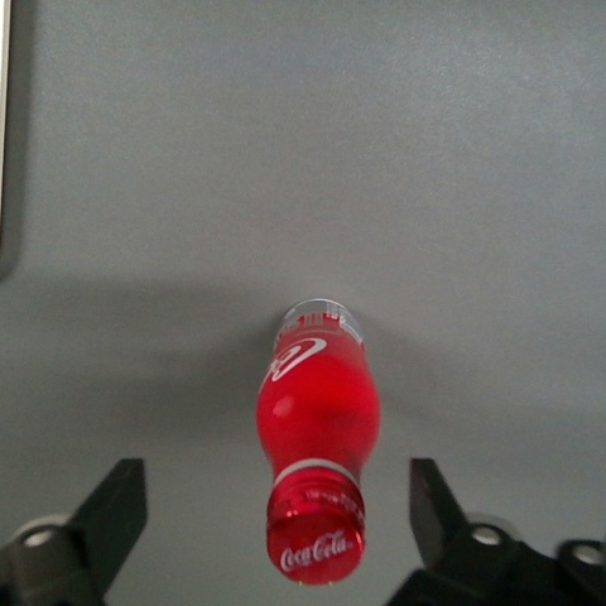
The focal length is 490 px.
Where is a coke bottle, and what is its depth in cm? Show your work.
Location: (317, 403)
Edges: (261, 441), (375, 441)
Size in pixels = 375 - 261 = 114 px
Real size ~ 4.1 cm
Distance = focal length * real size / size in pixels = 490 * 4.1 / 114 = 17.6 cm
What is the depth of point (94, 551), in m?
0.109
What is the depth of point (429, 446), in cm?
31.3
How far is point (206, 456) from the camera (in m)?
0.318
